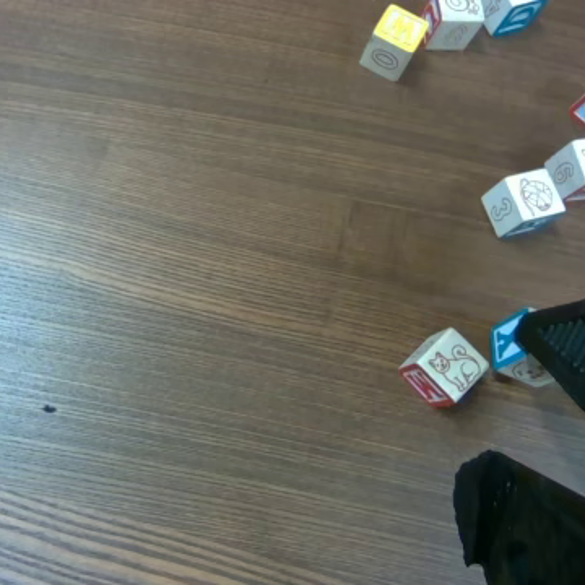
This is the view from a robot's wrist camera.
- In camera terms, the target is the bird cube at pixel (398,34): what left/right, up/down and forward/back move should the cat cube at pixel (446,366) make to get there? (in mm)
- Left by 4 mm, up by 210 mm and forward by 60 mm
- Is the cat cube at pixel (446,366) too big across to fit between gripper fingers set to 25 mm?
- Yes
